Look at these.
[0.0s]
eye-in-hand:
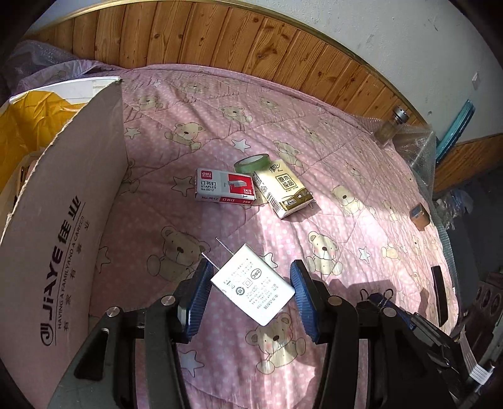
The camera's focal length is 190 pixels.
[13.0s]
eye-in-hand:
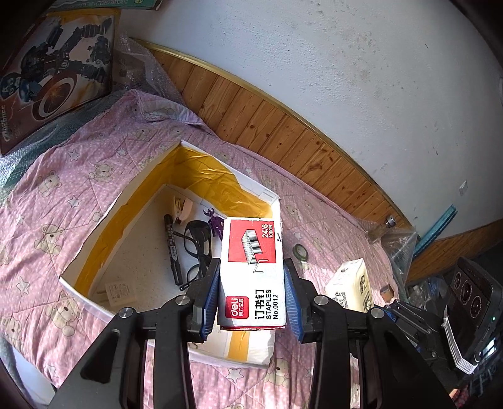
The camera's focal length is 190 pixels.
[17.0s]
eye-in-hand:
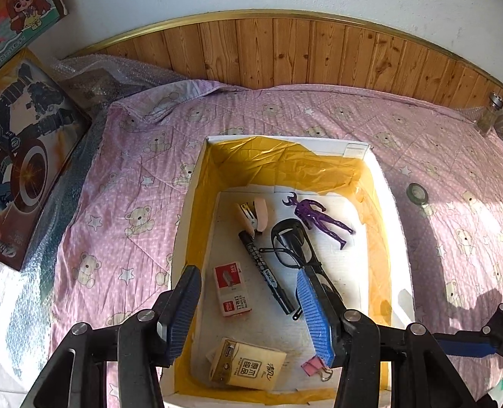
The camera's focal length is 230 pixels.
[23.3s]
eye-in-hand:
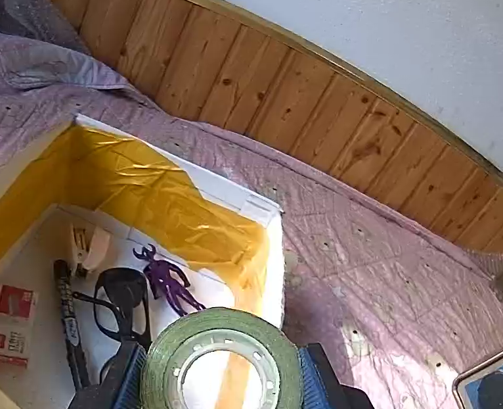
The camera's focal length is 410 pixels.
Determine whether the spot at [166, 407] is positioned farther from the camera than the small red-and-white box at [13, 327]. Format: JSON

{"answer": false}

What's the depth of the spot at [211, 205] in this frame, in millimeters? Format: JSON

{"answer_mm": 397}

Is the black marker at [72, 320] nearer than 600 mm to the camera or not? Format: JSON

{"answer": true}

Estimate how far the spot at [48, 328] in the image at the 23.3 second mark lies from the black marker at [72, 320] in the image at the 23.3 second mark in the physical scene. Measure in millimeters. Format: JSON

{"answer_mm": 24}

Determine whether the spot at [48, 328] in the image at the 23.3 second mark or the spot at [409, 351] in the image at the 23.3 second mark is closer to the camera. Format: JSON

{"answer": "spot at [48, 328] in the image at the 23.3 second mark"}

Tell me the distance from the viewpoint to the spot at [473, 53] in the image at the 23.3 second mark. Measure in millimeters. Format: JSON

{"answer_mm": 653}

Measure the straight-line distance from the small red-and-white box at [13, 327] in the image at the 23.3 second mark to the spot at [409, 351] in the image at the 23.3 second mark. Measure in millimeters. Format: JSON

{"answer_mm": 496}

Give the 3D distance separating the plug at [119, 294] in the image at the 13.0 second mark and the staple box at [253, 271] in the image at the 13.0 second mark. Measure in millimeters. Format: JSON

{"answer_mm": 216}

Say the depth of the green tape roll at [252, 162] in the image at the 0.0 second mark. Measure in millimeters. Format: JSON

{"answer_mm": 238}

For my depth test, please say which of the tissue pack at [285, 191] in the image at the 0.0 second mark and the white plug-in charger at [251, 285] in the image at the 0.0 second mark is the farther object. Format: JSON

{"answer": "tissue pack"}

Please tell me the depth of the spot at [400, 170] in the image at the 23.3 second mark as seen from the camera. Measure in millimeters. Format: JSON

{"answer_mm": 789}

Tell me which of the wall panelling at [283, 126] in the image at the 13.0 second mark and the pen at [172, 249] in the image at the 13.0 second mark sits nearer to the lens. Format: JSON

{"answer": "pen"}

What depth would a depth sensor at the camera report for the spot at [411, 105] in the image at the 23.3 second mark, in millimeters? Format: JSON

{"answer_mm": 722}

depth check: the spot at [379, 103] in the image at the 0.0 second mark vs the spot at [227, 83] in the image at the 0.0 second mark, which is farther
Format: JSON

{"answer": "spot at [379, 103] in the image at the 0.0 second mark"}

